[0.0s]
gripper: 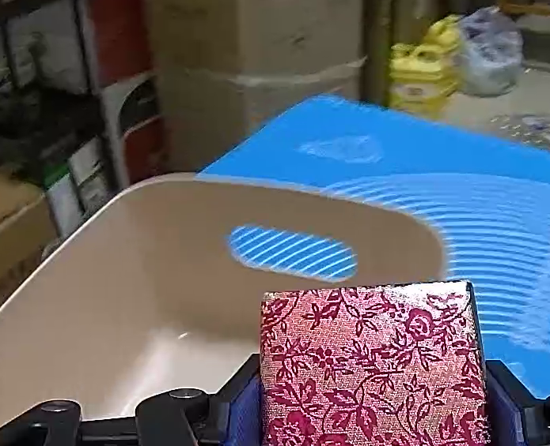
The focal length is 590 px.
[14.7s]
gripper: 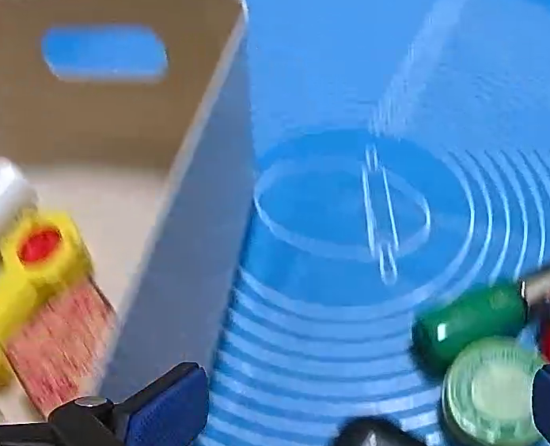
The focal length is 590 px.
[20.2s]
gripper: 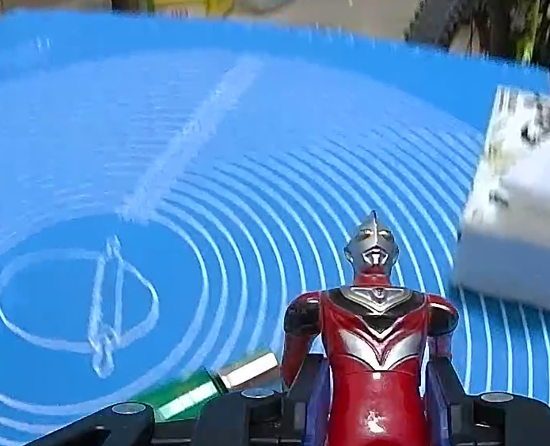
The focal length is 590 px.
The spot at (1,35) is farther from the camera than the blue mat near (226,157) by 193 millimeters.
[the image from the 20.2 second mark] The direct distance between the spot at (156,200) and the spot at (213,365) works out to 127 millimeters.
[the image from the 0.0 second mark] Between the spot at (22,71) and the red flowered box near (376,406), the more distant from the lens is the spot at (22,71).
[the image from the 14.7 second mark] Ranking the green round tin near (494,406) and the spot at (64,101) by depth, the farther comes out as the spot at (64,101).
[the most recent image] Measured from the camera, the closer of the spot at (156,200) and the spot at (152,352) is the spot at (152,352).
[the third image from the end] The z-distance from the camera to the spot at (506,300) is 416 millimeters.
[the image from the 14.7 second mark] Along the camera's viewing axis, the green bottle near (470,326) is 245 millimeters out.
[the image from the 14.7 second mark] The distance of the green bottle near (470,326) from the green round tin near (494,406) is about 37 millimeters.
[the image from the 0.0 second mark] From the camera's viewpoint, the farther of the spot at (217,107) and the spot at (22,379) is the spot at (217,107).
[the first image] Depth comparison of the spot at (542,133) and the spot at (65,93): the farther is the spot at (542,133).
